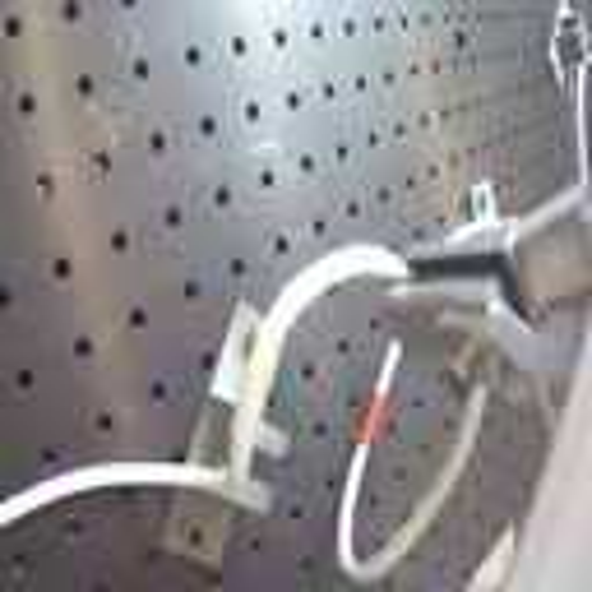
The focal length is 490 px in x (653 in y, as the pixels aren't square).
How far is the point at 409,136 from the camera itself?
0.929 feet

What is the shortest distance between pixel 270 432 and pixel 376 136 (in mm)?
144

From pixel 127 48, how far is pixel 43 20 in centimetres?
3.6

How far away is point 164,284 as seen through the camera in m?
0.194

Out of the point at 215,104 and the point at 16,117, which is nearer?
the point at 16,117

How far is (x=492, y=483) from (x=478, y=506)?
0.071ft

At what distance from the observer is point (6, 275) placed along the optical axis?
15.5 centimetres

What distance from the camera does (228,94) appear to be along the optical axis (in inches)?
8.26

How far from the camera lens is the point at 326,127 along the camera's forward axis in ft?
0.801

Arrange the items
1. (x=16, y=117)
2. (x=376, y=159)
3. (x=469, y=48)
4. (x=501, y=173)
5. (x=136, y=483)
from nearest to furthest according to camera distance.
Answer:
(x=16, y=117), (x=136, y=483), (x=376, y=159), (x=469, y=48), (x=501, y=173)

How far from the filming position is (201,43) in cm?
20.1

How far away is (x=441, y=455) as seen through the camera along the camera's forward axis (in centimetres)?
30.8

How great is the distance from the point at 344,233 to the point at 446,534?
0.181 m

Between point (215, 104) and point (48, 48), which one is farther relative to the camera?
point (215, 104)

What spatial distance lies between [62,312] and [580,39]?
0.481 meters

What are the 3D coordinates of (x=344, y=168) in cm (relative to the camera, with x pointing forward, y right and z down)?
(25.2, 2.3, -5.2)

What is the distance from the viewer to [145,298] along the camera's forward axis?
0.621 ft

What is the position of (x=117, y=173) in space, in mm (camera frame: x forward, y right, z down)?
(181, -72, -37)

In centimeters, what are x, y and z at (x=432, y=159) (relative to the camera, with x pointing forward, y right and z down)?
(29.7, 8.4, -6.7)

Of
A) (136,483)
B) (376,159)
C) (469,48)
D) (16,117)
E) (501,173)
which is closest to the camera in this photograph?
(16,117)

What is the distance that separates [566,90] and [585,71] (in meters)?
0.067

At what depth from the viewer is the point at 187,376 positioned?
0.660 feet

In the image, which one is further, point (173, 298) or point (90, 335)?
point (173, 298)
